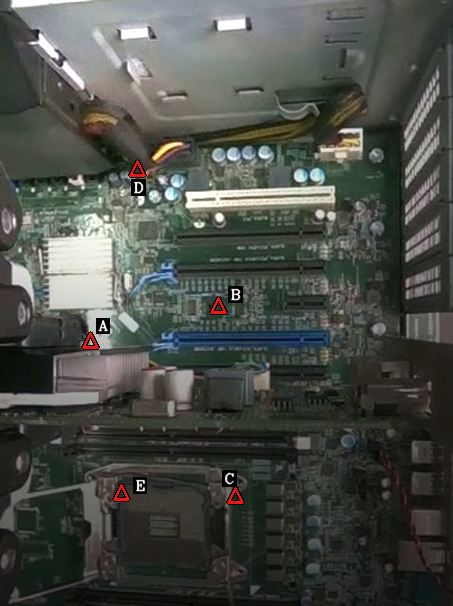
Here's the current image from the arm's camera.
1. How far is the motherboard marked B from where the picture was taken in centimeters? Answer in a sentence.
In camera coordinates, the motherboard marked B has a depth of 33.6 cm.
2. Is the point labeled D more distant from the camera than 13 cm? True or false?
true
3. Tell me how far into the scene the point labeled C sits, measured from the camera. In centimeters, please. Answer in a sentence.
Measured from the camera, the point labeled C is 33.1 cm away.
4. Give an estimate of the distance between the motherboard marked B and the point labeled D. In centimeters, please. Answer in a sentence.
In the real scene, the motherboard marked B and the point labeled D are separated by 9.2 cm, point to point.
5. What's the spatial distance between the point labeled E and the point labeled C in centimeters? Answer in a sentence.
The actual distance between the point labeled E and the point labeled C is close to 7.2 cm.
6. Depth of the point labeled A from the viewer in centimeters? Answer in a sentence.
In camera coordinates, the point labeled A has a depth of 34.5 cm.
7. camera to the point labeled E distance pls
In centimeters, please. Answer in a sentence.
The point labeled E is at a depth of 33.9 cm.
